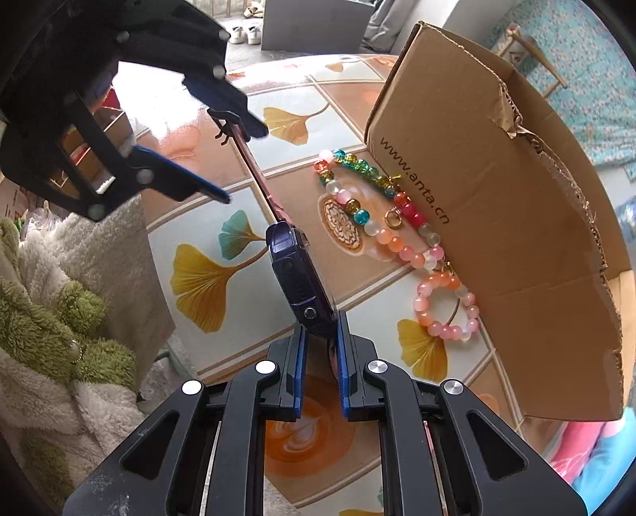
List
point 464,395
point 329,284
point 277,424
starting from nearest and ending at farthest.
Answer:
point 464,395 → point 277,424 → point 329,284

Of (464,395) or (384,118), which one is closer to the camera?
(464,395)

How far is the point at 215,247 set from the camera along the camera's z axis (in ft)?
0.421

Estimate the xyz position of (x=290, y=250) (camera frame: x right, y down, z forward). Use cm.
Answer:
(-1.3, -0.4, 9.5)

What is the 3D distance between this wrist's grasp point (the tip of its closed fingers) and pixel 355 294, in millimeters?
25

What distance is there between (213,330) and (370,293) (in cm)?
8.9

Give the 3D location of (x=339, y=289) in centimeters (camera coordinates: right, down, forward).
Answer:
(0.8, 1.5, 13.6)

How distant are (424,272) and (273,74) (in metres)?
0.236

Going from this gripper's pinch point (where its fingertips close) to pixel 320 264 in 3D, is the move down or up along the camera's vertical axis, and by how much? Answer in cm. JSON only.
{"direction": "up", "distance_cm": 3.5}

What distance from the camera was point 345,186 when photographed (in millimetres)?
158

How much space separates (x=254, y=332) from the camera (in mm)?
119

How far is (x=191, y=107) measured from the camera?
15.9 centimetres

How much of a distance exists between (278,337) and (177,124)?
18.2cm

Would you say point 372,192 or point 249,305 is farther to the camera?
point 372,192

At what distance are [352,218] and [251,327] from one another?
0.089 meters

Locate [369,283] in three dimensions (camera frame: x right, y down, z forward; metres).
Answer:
(0.026, 0.013, 0.141)

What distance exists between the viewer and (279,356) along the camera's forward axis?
0.087 m

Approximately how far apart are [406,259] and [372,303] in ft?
0.119

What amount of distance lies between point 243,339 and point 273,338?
16mm

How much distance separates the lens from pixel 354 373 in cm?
7.8

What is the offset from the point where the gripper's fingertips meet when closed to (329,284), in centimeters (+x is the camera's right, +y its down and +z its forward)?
(0.1, -2.4, 0.6)

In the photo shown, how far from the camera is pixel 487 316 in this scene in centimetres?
14.2

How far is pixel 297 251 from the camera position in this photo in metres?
0.095

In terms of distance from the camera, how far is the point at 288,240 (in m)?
0.096

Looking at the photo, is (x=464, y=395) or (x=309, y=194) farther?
(x=309, y=194)

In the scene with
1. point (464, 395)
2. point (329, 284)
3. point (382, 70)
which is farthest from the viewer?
point (382, 70)

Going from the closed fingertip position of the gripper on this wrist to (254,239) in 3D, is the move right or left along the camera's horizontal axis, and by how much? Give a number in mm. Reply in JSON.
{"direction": "left", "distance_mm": 41}
